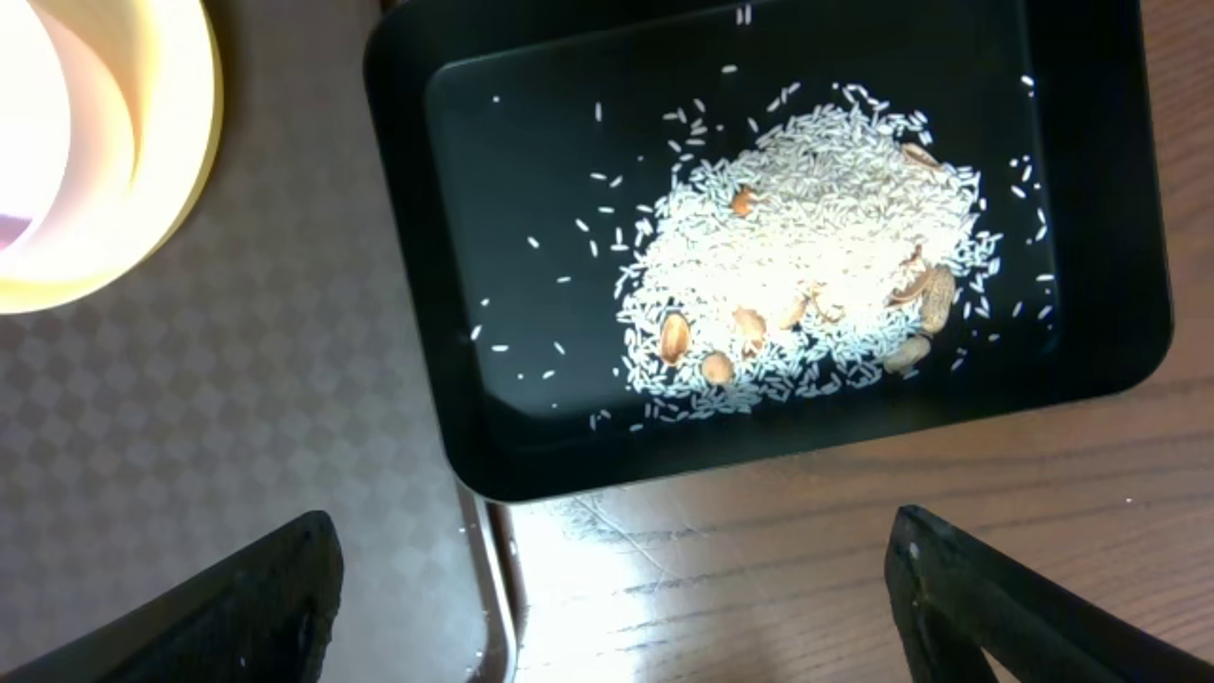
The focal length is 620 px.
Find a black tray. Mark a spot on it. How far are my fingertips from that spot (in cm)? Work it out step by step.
Where the fingertips would meet: at (600, 565), depth ≈ 9.5 cm
Black tray: at (427, 285), depth ≈ 23.7 cm
Ahead = object depth - fingertip depth = 23.7 - 9.5 = 14.2 cm
Right of the fingertips ≈ -6.7 cm
Down from the fingertips ≈ -5.5 cm
Distance = √(ahead² + right² + down²) = √(14.2² + (-6.7)² + (-5.5)²) = 16.6 cm
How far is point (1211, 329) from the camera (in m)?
0.26
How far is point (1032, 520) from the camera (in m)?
0.27
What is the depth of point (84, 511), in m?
0.27
